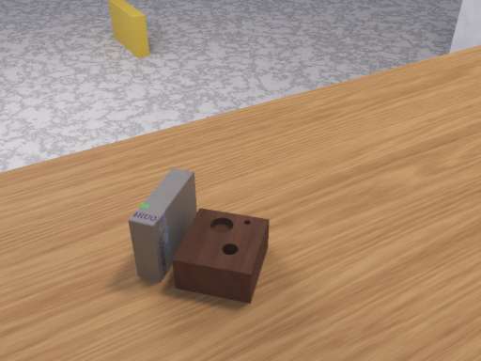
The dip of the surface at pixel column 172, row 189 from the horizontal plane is 1 deg.
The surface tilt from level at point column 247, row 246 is 0 deg.
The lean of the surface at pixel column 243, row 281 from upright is 0 deg.
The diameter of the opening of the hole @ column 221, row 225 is 2 cm.
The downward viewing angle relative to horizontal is 35 deg.
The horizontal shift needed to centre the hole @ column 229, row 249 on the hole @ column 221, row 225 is 4 cm.
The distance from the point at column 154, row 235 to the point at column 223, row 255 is 6 cm.
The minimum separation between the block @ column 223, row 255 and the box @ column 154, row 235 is 1 cm.
